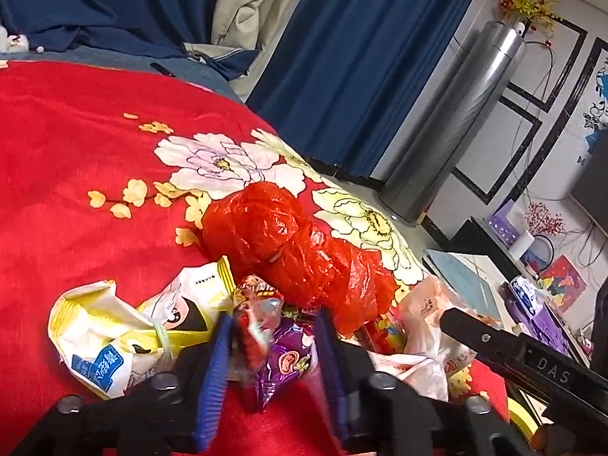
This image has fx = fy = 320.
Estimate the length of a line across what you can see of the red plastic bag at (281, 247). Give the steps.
Actual size ≈ 13.2 cm
Opposite edges: (214, 202), (380, 314)
Size in the image = √((380 − 214)² + (314 − 202)²) = 200 px
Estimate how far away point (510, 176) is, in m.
1.847
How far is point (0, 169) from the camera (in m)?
0.169
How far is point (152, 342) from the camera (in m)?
0.126
